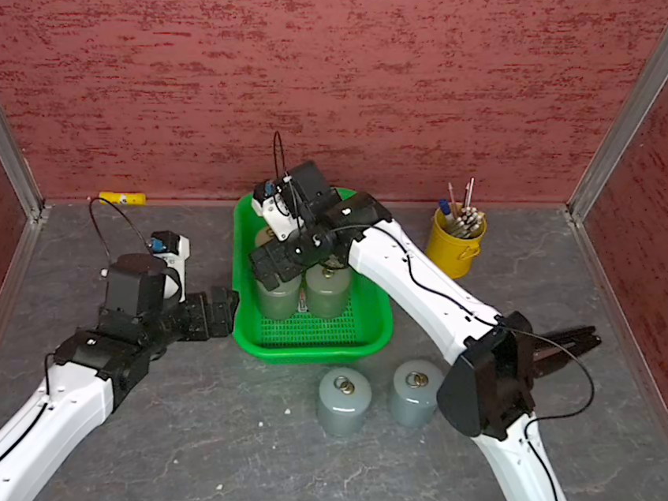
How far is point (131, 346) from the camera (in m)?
0.610
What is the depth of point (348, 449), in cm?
89.8
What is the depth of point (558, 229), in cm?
120.6
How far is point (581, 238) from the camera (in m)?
1.248
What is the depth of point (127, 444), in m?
0.903
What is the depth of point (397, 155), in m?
1.167
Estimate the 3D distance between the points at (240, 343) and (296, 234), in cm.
21.7
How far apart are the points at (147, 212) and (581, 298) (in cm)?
88.8
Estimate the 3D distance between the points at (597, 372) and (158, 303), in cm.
78.0
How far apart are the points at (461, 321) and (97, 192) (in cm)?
89.9
